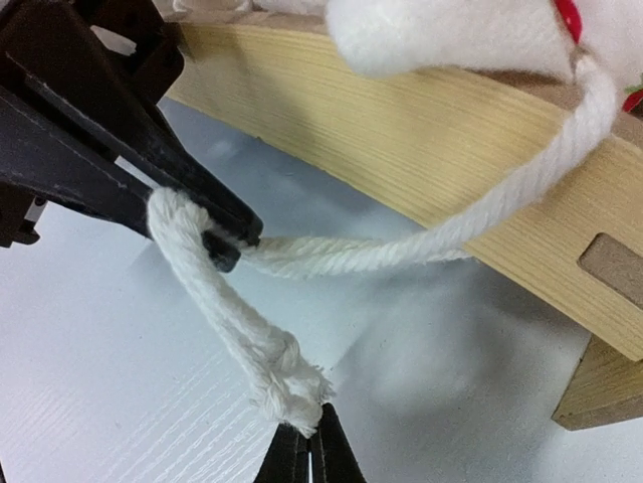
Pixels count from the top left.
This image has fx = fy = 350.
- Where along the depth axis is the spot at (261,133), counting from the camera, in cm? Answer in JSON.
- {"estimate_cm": 12.3}
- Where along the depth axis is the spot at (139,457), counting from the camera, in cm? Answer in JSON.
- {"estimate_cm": 11.7}
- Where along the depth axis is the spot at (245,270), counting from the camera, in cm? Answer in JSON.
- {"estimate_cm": 15.9}
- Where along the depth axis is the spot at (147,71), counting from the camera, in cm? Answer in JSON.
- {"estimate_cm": 10.6}
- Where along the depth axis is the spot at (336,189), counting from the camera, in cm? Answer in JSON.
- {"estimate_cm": 17.4}
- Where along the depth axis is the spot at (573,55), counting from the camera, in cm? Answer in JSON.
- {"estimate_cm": 4.5}
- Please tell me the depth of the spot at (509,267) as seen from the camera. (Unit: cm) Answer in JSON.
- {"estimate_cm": 7.6}
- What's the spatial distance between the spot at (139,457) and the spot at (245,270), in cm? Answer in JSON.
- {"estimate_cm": 10.1}
